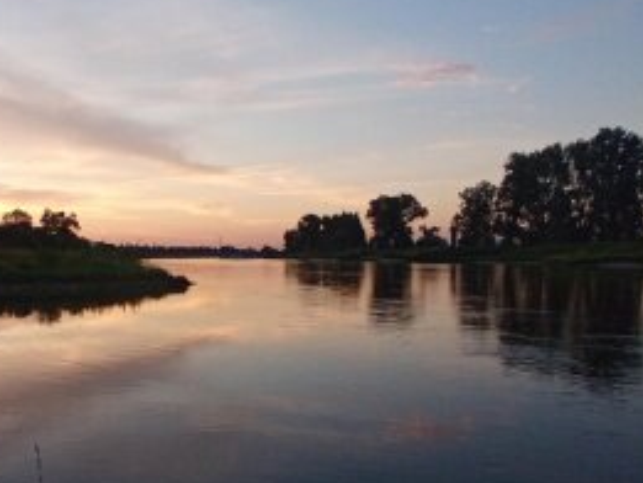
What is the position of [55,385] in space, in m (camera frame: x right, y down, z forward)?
(-7.40, 4.02, 20.55)

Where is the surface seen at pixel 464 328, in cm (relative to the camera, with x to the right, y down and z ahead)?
(639, 419, 3737)

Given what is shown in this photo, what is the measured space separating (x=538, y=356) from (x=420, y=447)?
14375mm

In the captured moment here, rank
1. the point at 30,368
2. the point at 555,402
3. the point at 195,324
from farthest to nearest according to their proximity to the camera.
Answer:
the point at 195,324
the point at 30,368
the point at 555,402

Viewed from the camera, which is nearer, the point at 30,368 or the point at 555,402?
the point at 555,402

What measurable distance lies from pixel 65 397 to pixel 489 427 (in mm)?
10201

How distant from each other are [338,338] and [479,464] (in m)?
18.9

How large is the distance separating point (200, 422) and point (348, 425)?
3.22 meters

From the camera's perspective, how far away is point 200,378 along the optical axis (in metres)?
22.6

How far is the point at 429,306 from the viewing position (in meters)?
52.4

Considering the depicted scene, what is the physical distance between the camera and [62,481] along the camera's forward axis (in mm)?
12011

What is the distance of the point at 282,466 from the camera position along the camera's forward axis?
44.3 feet

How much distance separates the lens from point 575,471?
1402cm

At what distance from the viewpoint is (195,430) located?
16.0 meters

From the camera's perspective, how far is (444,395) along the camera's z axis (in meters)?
20.5

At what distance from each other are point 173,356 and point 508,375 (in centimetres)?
1122

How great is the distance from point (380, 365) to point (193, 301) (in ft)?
113

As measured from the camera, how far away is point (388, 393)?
2069 cm

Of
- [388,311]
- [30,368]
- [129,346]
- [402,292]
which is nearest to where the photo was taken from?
[30,368]

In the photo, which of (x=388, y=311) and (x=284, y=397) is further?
(x=388, y=311)

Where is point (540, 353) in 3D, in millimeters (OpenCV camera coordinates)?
(7613, 4129, 29187)

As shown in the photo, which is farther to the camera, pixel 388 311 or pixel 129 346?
pixel 388 311

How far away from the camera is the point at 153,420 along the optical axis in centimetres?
1688
